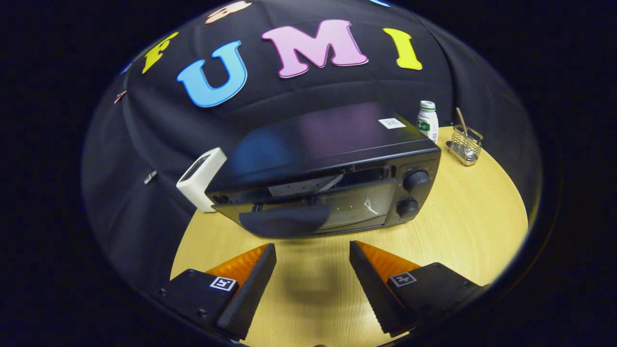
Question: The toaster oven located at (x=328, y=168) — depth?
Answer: roughly 0.14m

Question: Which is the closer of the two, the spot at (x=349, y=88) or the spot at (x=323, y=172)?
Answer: the spot at (x=323, y=172)

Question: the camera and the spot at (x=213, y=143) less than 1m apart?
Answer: yes

